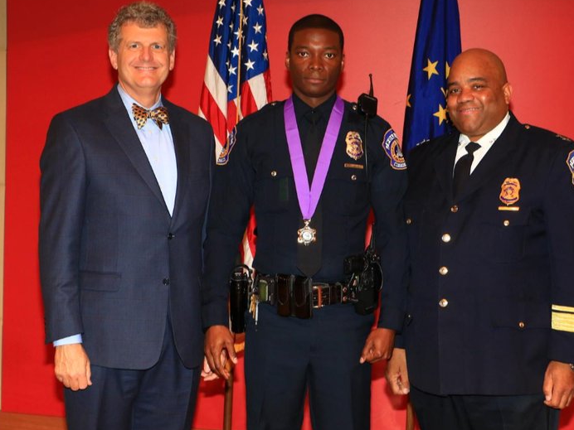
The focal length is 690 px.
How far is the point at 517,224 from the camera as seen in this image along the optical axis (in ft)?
8.42

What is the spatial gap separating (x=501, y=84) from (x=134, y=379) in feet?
6.00

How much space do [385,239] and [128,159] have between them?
1077mm

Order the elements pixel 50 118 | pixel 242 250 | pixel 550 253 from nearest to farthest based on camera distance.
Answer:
pixel 550 253 < pixel 242 250 < pixel 50 118

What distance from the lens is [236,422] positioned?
449cm

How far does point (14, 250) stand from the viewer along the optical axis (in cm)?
462

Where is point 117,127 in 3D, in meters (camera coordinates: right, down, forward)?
(-0.63, -0.33, 2.60)

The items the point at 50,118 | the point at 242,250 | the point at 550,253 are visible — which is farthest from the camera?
the point at 50,118

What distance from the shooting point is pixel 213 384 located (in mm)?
4495

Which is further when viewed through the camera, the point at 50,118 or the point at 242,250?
the point at 50,118

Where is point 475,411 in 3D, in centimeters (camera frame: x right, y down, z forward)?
(72, 75, 262)

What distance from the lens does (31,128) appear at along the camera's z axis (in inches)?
179

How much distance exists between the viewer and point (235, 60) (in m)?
3.84

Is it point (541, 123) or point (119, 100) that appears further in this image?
point (541, 123)

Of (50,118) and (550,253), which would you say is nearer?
(550,253)

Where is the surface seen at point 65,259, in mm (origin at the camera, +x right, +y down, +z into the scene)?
(-776, 157, 2473)

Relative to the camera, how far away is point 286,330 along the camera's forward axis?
9.23 feet

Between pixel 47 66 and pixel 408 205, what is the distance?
2.79 meters

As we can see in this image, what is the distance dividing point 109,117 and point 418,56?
6.19ft

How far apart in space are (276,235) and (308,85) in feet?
2.10

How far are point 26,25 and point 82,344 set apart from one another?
2.77 m

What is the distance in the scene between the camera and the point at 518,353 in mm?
2563

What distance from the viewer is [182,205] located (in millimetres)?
2632
